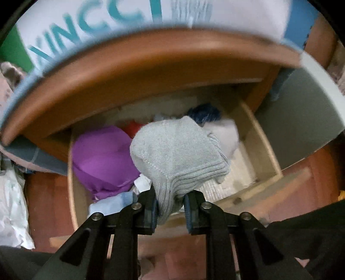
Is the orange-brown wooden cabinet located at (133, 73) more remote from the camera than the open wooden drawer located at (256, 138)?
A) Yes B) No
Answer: B
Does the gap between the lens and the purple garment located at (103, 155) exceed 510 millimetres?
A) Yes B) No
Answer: B
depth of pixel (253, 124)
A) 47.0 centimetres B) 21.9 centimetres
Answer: B
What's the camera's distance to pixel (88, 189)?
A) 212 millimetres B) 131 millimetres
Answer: A
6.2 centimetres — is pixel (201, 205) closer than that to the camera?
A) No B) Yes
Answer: A
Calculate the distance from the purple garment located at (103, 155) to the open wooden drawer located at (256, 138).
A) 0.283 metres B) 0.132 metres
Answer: A
